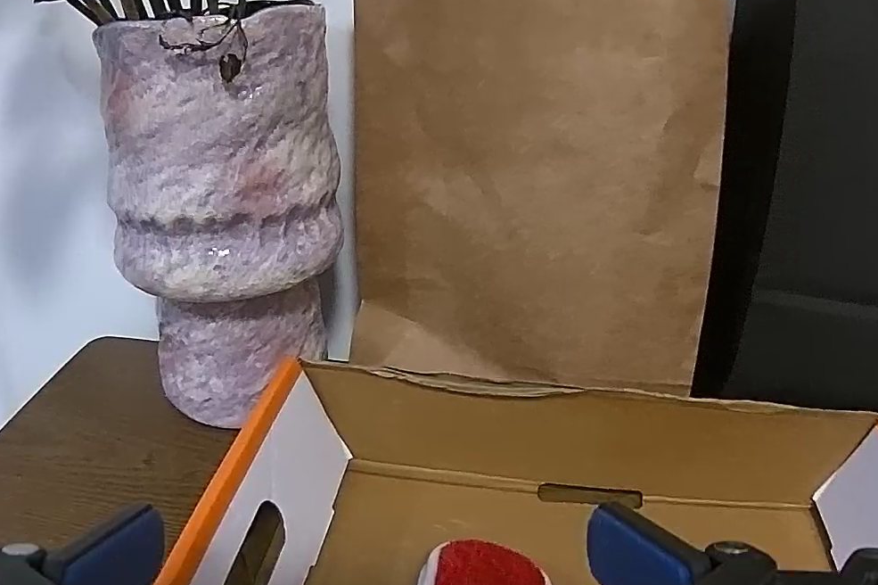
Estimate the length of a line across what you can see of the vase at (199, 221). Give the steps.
Physical size: about 12.2 cm
Endpoints: (117, 230), (338, 207)
Size in the image = sqrt((338 - 117)^2 + (230 - 207)^2) = 222 px
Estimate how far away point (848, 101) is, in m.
0.233
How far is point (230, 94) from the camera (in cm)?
28.7
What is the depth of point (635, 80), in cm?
29.4
